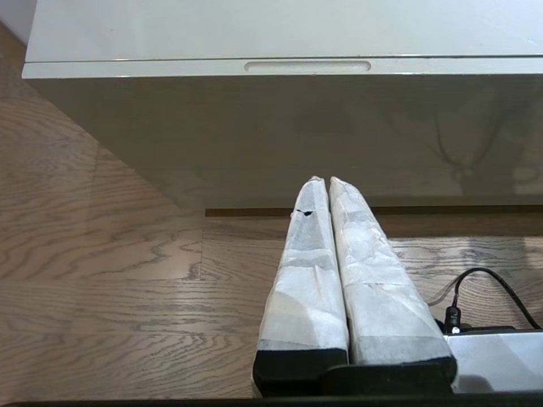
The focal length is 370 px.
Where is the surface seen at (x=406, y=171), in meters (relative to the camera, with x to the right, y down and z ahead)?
(0.225, -0.052, 0.590)

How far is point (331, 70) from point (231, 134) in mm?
170

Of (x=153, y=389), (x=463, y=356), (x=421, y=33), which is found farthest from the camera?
(x=153, y=389)

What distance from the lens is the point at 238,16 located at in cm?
36.8

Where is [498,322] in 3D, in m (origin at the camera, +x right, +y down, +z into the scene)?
(0.531, 0.279, 0.813)

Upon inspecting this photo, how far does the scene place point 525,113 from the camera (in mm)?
400

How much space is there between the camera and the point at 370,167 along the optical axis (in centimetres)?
57.5

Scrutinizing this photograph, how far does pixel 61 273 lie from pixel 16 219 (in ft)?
0.639

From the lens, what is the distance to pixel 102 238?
933 millimetres

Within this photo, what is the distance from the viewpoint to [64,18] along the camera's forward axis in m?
0.379

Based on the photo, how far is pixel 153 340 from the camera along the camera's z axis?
33.99 inches

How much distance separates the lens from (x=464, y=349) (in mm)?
585

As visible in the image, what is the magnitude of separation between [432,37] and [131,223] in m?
0.805

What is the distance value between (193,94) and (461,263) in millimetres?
762

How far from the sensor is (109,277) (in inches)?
35.70

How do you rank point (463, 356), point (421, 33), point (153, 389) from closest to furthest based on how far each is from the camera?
point (421, 33) < point (463, 356) < point (153, 389)

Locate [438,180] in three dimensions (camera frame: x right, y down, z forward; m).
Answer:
(0.295, -0.041, 0.624)

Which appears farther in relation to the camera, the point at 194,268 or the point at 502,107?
the point at 194,268

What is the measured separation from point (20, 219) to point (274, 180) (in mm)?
722

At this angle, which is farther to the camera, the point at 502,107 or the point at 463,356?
the point at 463,356

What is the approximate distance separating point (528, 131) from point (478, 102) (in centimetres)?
12.2

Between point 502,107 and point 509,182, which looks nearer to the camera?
point 502,107

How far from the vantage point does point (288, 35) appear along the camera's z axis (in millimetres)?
359
